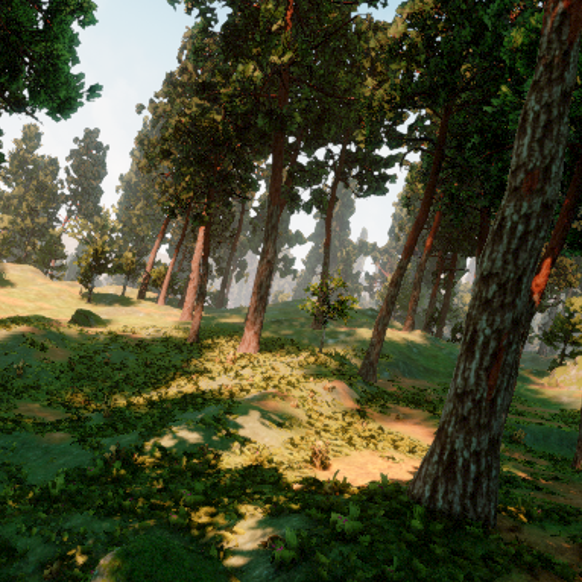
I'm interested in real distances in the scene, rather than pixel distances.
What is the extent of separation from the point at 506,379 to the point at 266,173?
6429 cm

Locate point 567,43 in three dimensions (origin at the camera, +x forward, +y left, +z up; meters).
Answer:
(11.07, -5.77, 5.26)

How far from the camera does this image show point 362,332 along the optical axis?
144ft

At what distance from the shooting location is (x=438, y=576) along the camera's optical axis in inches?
308

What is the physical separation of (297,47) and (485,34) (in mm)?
10282

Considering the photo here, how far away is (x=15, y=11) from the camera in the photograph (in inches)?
753

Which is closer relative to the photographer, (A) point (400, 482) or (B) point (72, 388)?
(A) point (400, 482)

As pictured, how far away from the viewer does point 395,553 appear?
8349 mm

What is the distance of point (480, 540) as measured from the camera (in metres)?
9.20

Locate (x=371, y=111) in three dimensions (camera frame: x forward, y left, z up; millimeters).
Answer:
(30436, -4705, 10944)

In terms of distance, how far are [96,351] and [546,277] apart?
24473mm

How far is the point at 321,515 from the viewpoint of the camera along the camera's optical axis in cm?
935

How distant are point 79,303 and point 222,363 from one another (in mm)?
26784

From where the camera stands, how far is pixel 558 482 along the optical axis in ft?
57.6

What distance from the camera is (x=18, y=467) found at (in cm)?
1386

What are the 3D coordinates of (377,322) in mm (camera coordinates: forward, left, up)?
(29684, -4929, -1904)

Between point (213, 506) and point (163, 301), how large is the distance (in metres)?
45.5

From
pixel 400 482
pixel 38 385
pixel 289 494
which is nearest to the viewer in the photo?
pixel 289 494

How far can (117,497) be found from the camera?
35.3 ft

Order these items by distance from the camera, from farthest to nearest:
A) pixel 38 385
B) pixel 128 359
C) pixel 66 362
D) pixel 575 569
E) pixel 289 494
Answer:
pixel 128 359, pixel 66 362, pixel 38 385, pixel 289 494, pixel 575 569

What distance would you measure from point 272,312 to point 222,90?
3508 cm

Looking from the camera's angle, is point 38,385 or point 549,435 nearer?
point 38,385

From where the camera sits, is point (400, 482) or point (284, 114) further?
point (284, 114)
